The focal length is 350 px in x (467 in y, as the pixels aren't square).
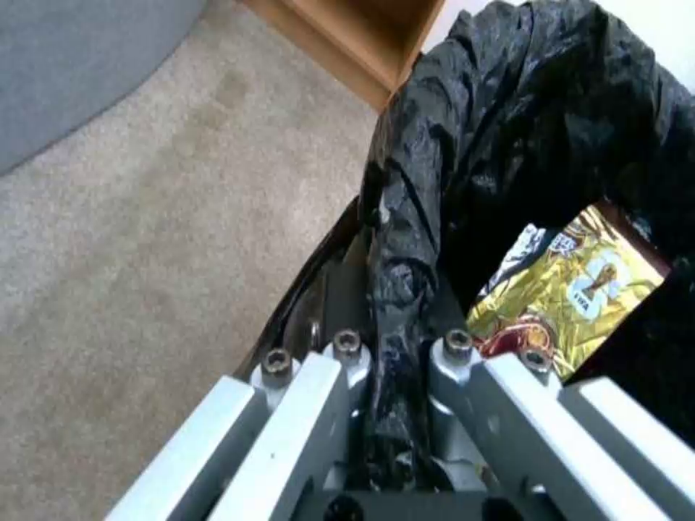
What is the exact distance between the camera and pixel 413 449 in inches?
3.19

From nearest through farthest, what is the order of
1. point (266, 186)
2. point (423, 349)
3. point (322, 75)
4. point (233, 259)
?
point (423, 349)
point (233, 259)
point (266, 186)
point (322, 75)

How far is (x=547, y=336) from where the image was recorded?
205 millimetres

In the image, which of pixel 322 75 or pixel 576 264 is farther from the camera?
pixel 322 75

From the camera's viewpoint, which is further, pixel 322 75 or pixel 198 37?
pixel 322 75

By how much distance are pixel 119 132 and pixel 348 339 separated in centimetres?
51.6

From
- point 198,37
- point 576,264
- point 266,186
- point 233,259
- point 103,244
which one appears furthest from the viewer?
point 198,37

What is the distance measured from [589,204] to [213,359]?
374 mm

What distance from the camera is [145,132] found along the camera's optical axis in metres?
0.50

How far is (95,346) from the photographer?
351mm

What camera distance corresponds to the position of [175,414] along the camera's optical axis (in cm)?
36.1

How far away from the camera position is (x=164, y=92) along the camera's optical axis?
550 mm

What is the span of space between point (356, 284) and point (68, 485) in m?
0.34

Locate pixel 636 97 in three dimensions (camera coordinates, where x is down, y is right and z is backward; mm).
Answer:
(-56, 132, -161)

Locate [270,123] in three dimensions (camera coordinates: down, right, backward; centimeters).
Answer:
(-18.6, -14.3, -64.6)

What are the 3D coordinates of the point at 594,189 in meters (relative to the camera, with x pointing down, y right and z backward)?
(-0.028, 0.132, -0.189)

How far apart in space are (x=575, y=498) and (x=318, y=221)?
1.812 ft

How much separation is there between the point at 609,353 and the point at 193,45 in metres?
0.69

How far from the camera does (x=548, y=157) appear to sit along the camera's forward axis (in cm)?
18.2

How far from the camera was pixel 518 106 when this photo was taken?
0.554ft

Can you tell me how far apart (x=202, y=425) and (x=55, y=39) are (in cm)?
43.6

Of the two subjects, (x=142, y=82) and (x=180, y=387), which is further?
(x=142, y=82)

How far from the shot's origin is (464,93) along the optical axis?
5.55 inches
